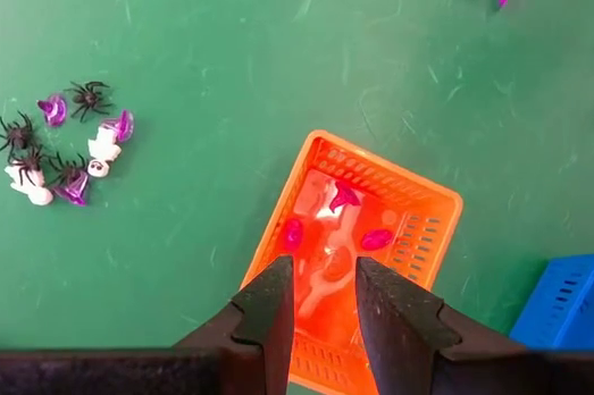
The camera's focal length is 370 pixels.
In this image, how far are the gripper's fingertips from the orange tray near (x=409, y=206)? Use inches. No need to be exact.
7 in, roughly.
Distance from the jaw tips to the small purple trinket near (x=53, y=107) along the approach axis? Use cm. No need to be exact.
About 18 cm along the axis.
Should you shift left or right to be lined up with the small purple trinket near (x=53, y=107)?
It's left for the small purple trinket near (x=53, y=107).
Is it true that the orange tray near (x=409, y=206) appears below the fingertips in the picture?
No.
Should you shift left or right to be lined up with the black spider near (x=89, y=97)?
I'm going with left.
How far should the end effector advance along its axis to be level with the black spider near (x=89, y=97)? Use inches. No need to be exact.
About 7 in, forward only.
